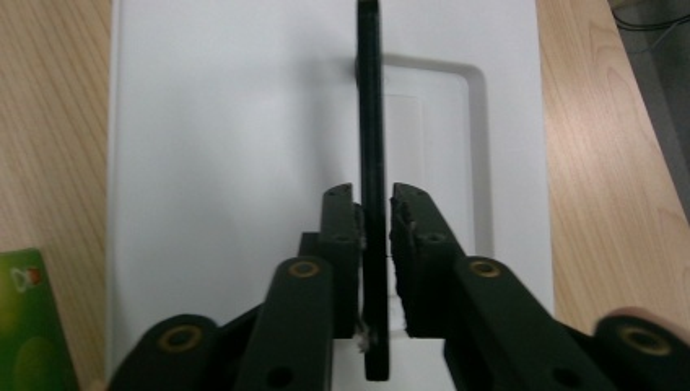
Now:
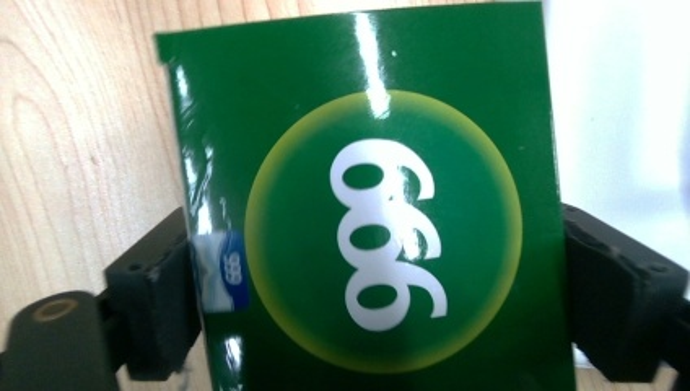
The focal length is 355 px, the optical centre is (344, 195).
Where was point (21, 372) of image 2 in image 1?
on the gripper
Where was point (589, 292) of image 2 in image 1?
on the gripper
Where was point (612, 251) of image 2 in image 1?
on the gripper
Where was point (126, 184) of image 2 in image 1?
out of view
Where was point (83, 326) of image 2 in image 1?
on the gripper
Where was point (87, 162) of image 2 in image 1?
out of view
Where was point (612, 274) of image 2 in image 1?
on the gripper
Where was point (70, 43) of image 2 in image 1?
out of view
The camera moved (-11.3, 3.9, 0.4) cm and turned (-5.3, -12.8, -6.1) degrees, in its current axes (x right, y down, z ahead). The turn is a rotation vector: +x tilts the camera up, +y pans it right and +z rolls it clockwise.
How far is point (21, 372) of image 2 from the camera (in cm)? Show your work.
Same point in image 1: it moves with the camera, so can't triangulate
Depth by eye: about 4.8 cm
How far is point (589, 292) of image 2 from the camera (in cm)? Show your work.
Same point in image 1: it moves with the camera, so can't triangulate
Depth by eye: about 6.9 cm
